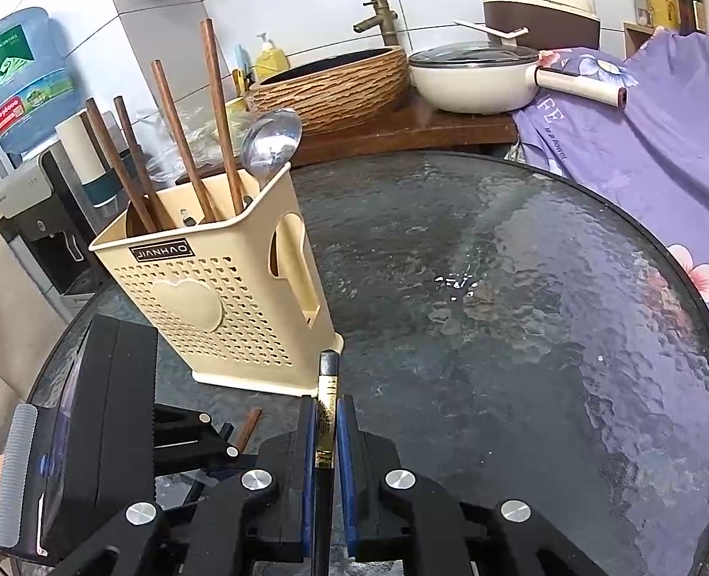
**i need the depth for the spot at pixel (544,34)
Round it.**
25 in

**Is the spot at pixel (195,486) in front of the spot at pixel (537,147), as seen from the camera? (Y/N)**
Y

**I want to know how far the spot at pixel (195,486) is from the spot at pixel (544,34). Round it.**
40 in

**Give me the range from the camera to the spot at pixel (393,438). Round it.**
9 in

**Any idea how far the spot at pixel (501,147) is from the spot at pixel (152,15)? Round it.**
37 in

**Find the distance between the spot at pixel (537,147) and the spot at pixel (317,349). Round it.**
24 in

